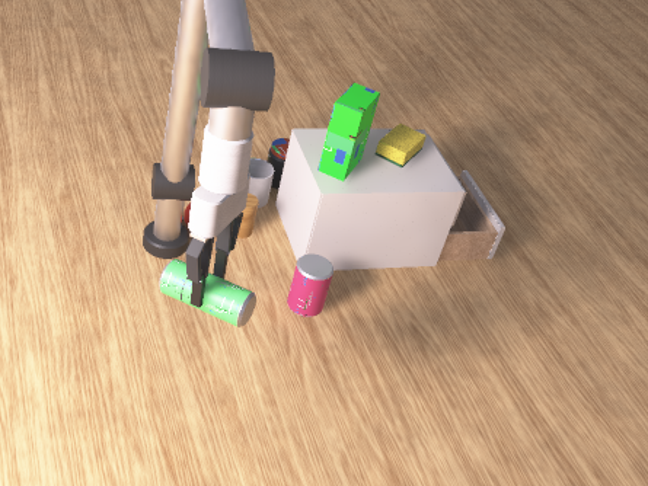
Where along the depth axis is the can located at column 214, row 294, counting from the camera?
(A) 2 feet (B) 4 feet
B
the box located at column 348, row 131 further from lens than the spot at pixel column 63, row 29
(A) No (B) Yes
A
The spot at pixel column 197, row 198 or the spot at pixel column 168, row 213: which one is nearer the camera?
(A) the spot at pixel column 197, row 198 (B) the spot at pixel column 168, row 213
A
how far away is the box located at column 348, row 131 from the spot at pixel column 460, row 189
(A) 2 feet (B) 1 foot
B
